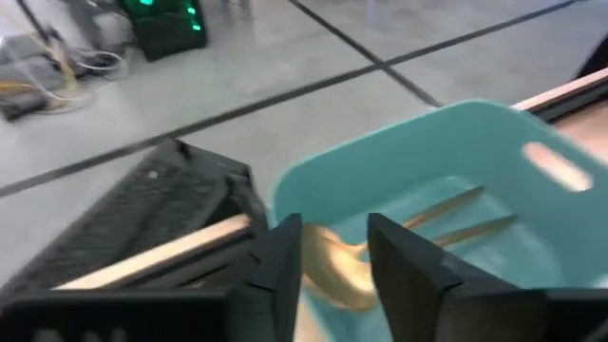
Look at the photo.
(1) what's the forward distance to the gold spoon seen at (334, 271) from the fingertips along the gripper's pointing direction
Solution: Roughly 2.1 centimetres
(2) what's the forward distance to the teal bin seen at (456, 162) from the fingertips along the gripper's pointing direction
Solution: Roughly 16.8 centimetres
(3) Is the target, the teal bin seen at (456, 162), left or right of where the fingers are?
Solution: Right
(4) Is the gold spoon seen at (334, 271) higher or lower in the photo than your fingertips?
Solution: Lower
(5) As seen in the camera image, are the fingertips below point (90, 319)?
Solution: No
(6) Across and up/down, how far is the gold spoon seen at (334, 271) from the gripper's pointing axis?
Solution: 0.3 centimetres to the right, 3.4 centimetres down
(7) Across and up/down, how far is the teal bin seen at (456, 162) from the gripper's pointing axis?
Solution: 12.4 centimetres to the right, 3.0 centimetres down
